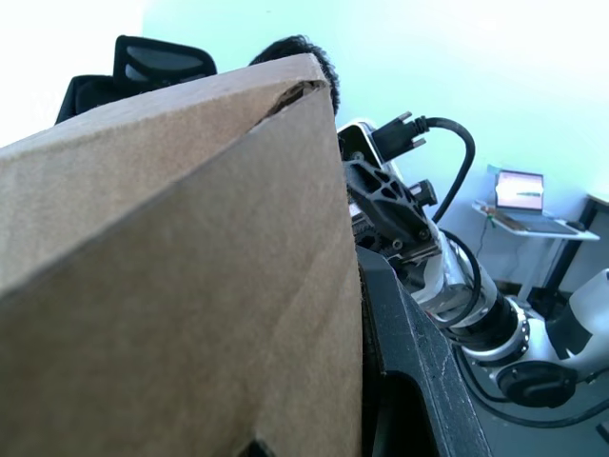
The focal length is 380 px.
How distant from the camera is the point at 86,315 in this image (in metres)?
0.078

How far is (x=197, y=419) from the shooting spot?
0.083m

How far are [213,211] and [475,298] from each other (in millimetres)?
309

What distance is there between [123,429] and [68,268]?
36 millimetres

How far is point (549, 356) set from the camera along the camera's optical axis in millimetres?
341

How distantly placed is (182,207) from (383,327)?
54 millimetres

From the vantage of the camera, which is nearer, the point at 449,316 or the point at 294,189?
the point at 294,189

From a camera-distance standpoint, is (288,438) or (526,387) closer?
(288,438)

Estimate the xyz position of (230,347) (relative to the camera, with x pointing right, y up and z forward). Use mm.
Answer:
(-17, -28, 86)

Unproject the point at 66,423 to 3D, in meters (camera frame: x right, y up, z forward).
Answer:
(-0.049, -0.041, 0.075)

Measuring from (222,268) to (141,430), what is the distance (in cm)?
3.8

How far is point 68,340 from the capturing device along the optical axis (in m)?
0.077

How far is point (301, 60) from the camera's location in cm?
12.8

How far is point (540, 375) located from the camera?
1.135ft

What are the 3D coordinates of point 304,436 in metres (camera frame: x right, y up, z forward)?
(0.001, -0.052, 0.090)

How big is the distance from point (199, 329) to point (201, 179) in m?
0.034

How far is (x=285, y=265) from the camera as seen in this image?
3.54 inches

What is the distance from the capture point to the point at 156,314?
0.083 metres

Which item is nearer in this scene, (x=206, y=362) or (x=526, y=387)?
(x=206, y=362)

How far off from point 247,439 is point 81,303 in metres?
0.049

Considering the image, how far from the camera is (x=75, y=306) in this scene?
0.253ft
